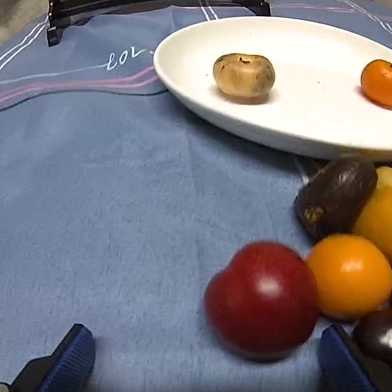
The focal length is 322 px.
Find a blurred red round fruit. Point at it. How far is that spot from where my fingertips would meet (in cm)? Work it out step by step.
Where the fingertips would meet: pixel (204, 323), depth ≈ 13.1 cm
Blurred red round fruit: pixel (262, 300), depth ≈ 9.8 cm
Forward = object depth − fingertip depth = 9.8 − 13.1 = -3.3 cm
Right of the fingertips ≈ 1.8 cm
Down from the fingertips ≈ -1.6 cm
Straight-line distance = √(forward² + right² + down²) = √((-3.3)² + 1.8² + (-1.6)²) = 4.1 cm
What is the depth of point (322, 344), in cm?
11.1
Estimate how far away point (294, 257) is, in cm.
10.7
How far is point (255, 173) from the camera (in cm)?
18.2
